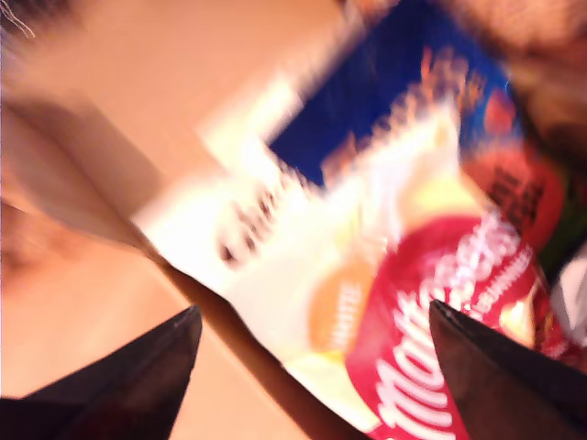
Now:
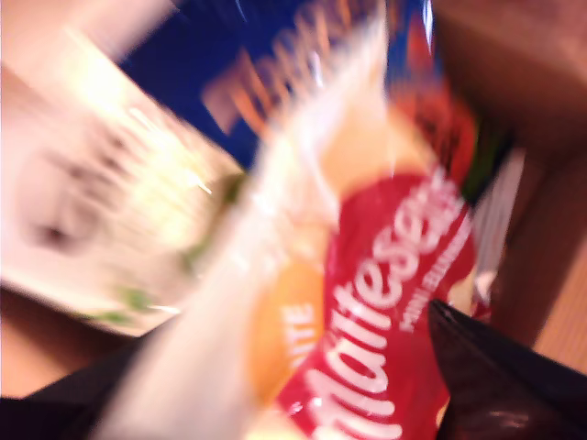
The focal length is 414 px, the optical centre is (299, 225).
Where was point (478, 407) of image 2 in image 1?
on the gripper
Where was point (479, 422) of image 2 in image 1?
on the gripper
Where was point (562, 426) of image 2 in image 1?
on the gripper
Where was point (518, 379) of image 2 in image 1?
on the gripper
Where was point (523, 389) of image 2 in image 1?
on the gripper
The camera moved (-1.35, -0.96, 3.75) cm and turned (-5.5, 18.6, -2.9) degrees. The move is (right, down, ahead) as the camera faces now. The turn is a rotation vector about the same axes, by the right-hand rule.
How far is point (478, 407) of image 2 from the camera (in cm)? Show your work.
Same point in image 1: it moves with the camera, so can't triangulate
Depth by eye ≈ 10.2 cm
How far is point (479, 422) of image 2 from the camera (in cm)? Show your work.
Same point in image 1: it moves with the camera, so can't triangulate
Depth by eye ≈ 10.2 cm
